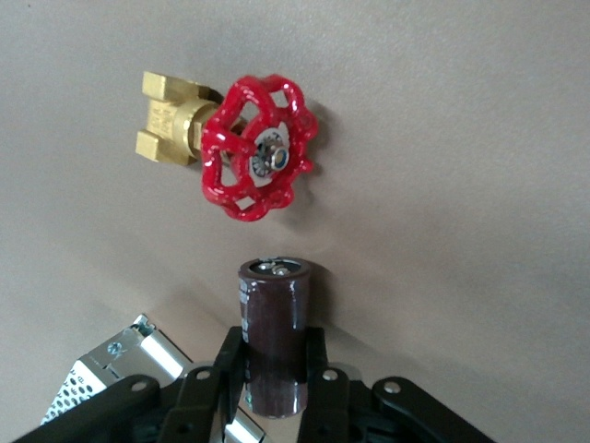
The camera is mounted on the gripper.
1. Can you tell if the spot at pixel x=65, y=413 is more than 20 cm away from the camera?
no
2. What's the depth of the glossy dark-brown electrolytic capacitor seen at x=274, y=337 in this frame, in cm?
Approximately 14.1 cm.
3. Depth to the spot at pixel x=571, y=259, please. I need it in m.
The camera is 0.126 m from the spot at pixel x=571, y=259.
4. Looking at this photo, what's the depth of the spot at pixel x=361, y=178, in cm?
Depth: 14.4 cm.
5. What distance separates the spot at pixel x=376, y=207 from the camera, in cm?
14.4 cm from the camera.
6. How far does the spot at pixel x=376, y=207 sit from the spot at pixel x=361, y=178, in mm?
Roughly 13 mm.
